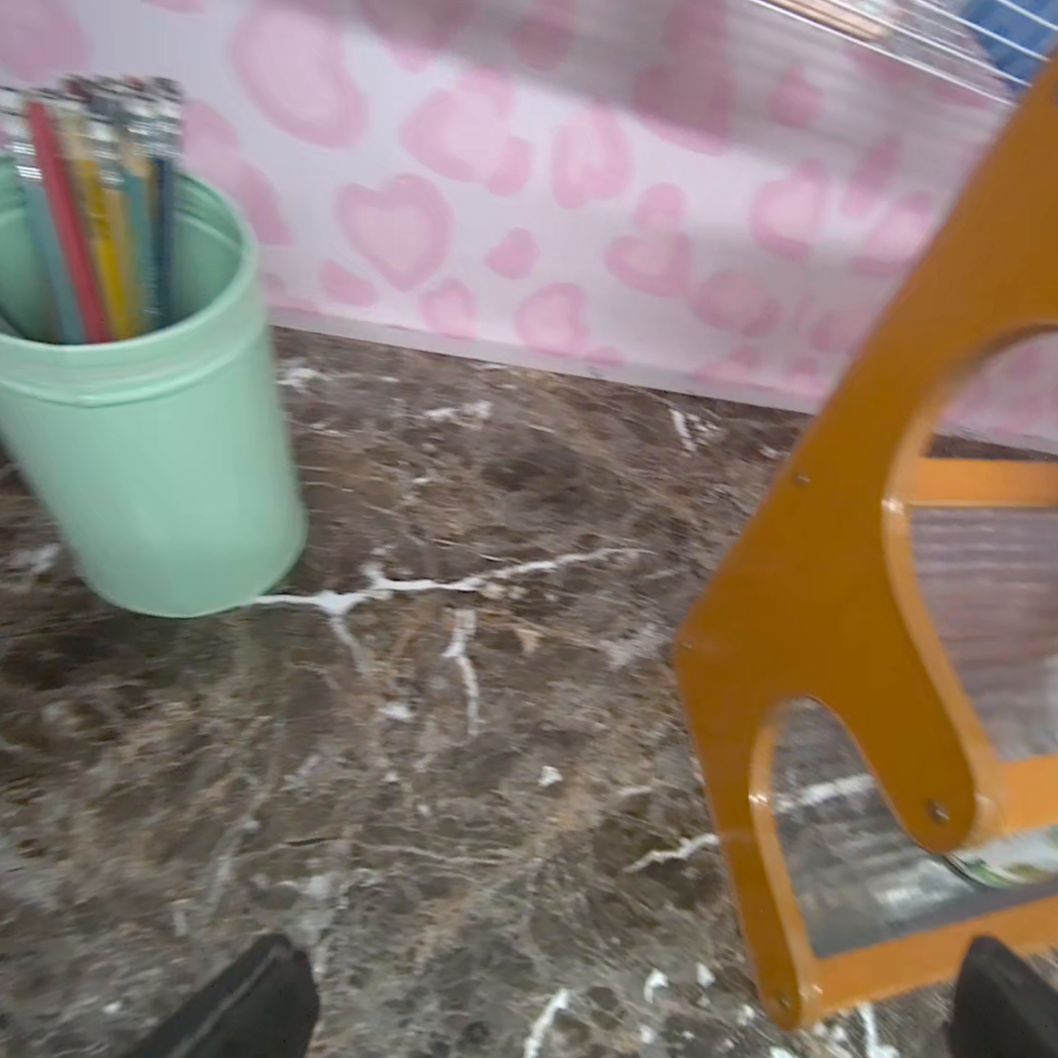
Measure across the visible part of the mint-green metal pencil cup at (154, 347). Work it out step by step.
Real size ≈ 10.7 cm
Opposite edges: (2, 443), (257, 283)
Size in pixels = √((257 - 2)² + (443 - 283)²) = 301 px
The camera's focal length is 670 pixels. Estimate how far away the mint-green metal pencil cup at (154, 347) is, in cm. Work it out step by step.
Distance from the camera = focal length × real size / size in pixels = 670 × 10.7 / 301 = 23.8 cm
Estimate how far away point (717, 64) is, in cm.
37.9
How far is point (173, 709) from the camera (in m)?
0.31
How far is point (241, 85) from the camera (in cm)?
36.3
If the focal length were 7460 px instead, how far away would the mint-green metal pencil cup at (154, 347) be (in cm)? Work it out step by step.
Distance from the camera = focal length × real size / size in pixels = 7460 × 10.7 / 301 = 265.2 cm
